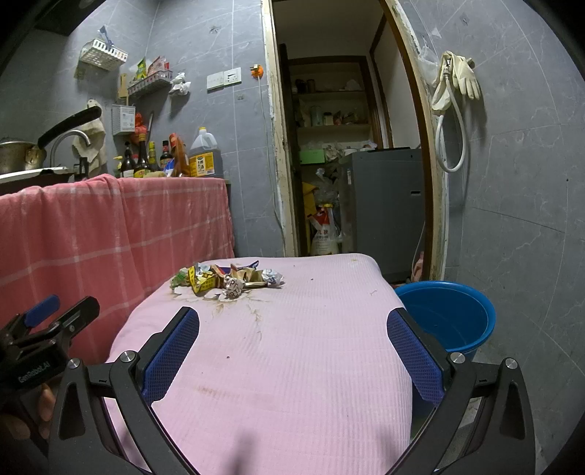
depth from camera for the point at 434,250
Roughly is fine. ~93 centimetres
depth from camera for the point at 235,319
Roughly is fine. ~28 centimetres
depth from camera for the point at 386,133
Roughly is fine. ~179 centimetres
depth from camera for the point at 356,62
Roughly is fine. ~172 centimetres
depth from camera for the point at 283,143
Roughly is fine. ~89 centimetres
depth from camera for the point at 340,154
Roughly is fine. ~195 centimetres
